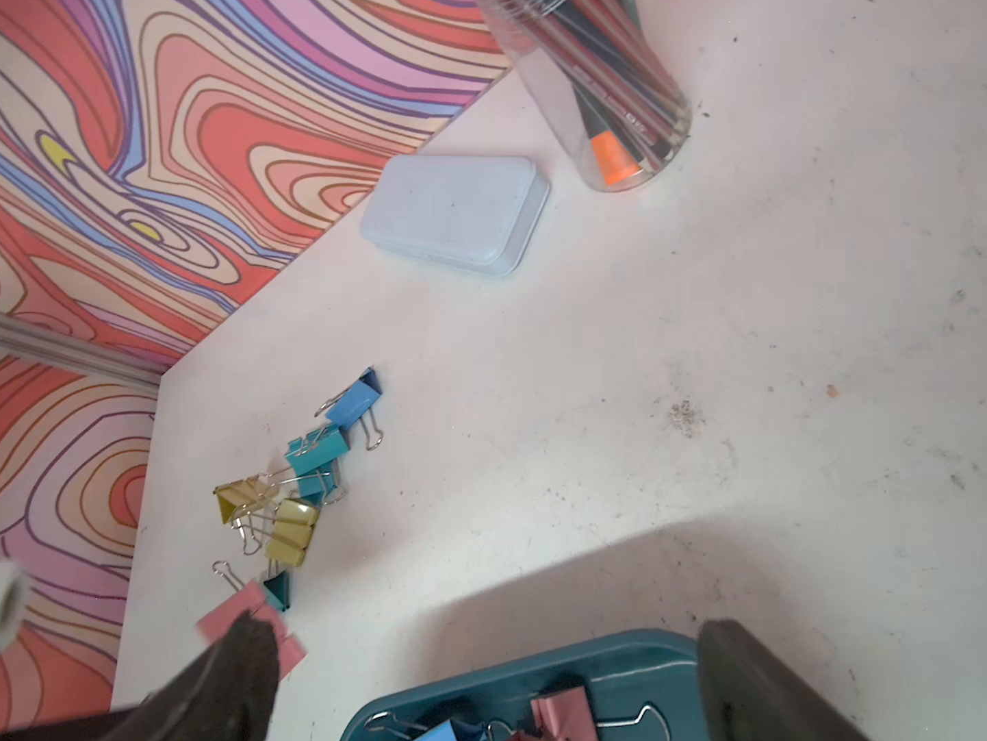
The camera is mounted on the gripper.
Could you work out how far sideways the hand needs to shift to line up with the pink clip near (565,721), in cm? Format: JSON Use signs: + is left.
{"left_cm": -3.4}

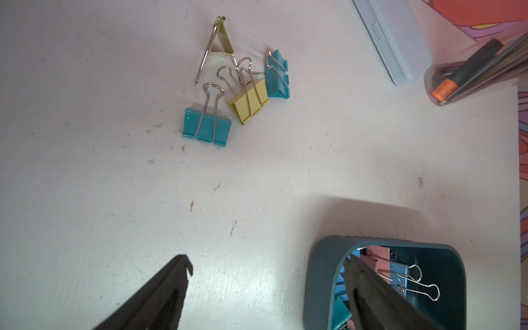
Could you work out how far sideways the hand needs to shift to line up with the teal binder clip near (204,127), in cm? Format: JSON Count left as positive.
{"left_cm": 7.0}

